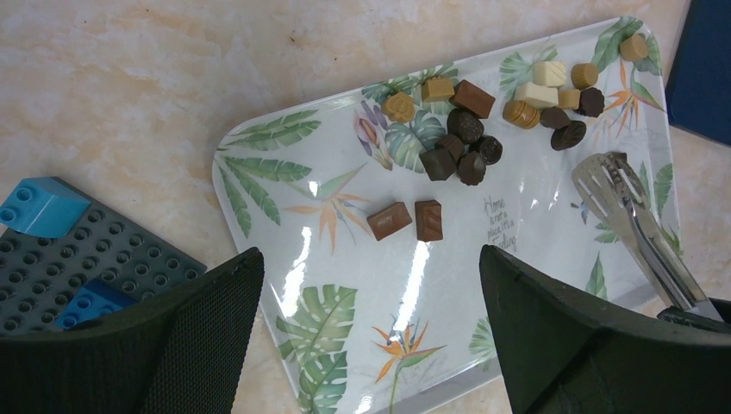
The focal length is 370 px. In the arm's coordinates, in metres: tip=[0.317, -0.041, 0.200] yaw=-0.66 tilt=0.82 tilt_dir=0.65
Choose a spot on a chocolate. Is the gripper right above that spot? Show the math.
Chocolate: pixel (389, 220)
Going straight down, the gripper lands at: (315, 213)
Error right in the picture ≈ 0.060 m
Error up in the picture ≈ -0.005 m
Picture right, in the arm's axes = (cos(yaw), sin(yaw)) = (cos(-0.66), sin(-0.66)) = (0.790, -0.613)
Picture up, in the arm's axes = (-sin(yaw), cos(yaw)) = (0.613, 0.790)
Move = error right × picture right + error up × picture up = 0.060 × (0.790, -0.613) + (-0.005) × (0.613, 0.790) = (0.044, -0.041) m
New position = tip + move = (0.317, -0.041) + (0.044, -0.041) = (0.361, -0.082) m
Distance to move = √(0.044² + (-0.041)²) = 0.060 m
Lined up (within 0.02 m)? 0.060 ≥ 0.02, so no
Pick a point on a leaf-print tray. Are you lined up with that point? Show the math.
Leaf-print tray: pixel (374, 305)
Going straight down, the gripper lands at: (315, 213)
Error right in the picture ≈ 0.054 m
Error up in the picture ≈ -0.087 m
Picture right, in the arm's axes = (cos(yaw), sin(yaw)) = (cos(-0.66), sin(-0.66)) = (0.790, -0.613)
Picture up, in the arm's axes = (-sin(yaw), cos(yaw)) = (0.613, 0.790)
Move = error right × picture right + error up × picture up = 0.054 × (0.790, -0.613) + (-0.087) × (0.613, 0.790) = (-0.011, -0.102) m
New position = tip + move = (0.317, -0.041) + (-0.011, -0.102) = (0.306, -0.143) m
Distance to move = √((-0.011)² + (-0.102)²) = 0.103 m
Lined up (within 0.02 m)? 0.103 ≥ 0.02, so no
